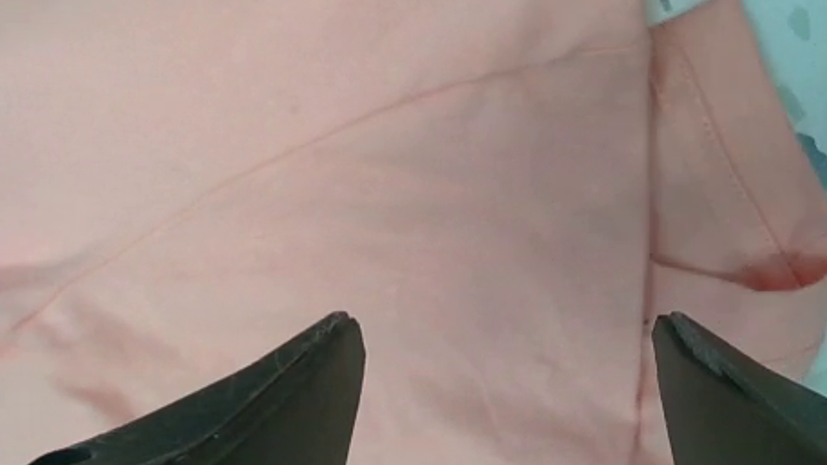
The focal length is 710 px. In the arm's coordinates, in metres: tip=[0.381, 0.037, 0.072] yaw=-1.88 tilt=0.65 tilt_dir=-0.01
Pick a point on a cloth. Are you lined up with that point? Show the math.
Cloth: at (286, 60)
Going straight down, the gripper lands at: (555, 249)
Offset right in the image ≈ -0.080 m
Offset up in the image ≈ 0.054 m
Image right, in the arm's axes = (cos(yaw), sin(yaw)) = (cos(-1.88), sin(-1.88)) = (-0.304, -0.953)
Image up, in the arm's axes = (-sin(yaw), cos(yaw)) = (0.953, -0.304)
Move = offset right × image right + offset up × image up = -0.080 × (-0.304, -0.953) + 0.054 × (0.953, -0.304) = (0.076, 0.060) m
Target = tip + move = (0.381, 0.037) + (0.076, 0.060) = (0.457, 0.097) m
Length of the move = √(0.076² + 0.060²) = 0.097 m
Lined up (within 0.02 m)? 0.097 ≥ 0.02, so no
